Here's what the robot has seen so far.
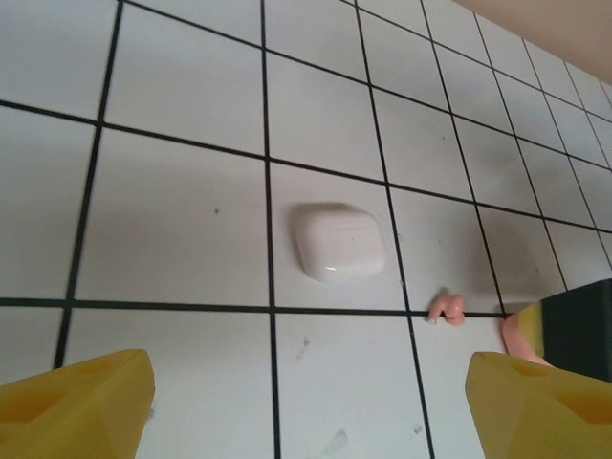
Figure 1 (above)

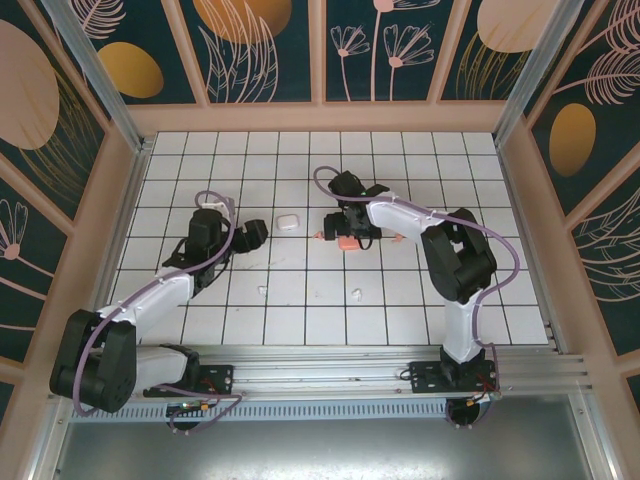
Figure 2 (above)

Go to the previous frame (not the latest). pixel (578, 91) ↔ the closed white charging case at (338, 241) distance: 552mm
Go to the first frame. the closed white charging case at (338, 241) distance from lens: 232mm
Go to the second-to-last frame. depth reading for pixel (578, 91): 559mm
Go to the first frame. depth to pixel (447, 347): 261mm
